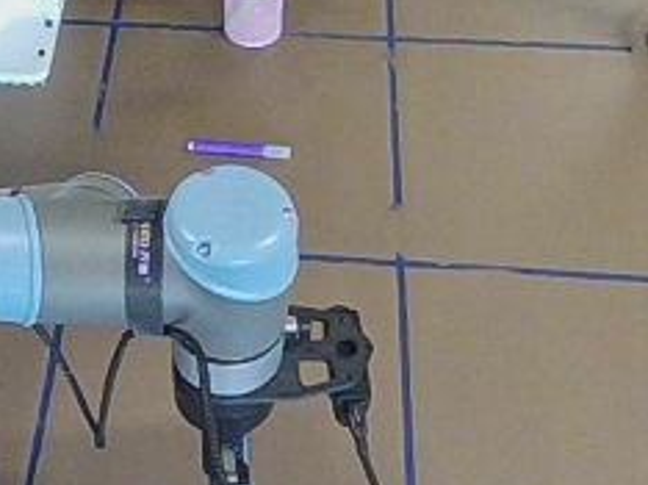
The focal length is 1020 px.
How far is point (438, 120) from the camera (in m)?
1.37
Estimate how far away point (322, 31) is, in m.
1.47
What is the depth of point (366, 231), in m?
1.27
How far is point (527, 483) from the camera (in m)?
1.07
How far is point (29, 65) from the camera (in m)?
1.41
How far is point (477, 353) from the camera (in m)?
1.17
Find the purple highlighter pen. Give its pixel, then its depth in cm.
(267, 151), 133.9 cm
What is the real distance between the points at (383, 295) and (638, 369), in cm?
29.5
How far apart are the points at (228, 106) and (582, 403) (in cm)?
59.6
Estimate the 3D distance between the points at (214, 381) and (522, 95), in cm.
91.5
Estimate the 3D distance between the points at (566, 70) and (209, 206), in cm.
102.9
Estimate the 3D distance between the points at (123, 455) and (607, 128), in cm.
78.6
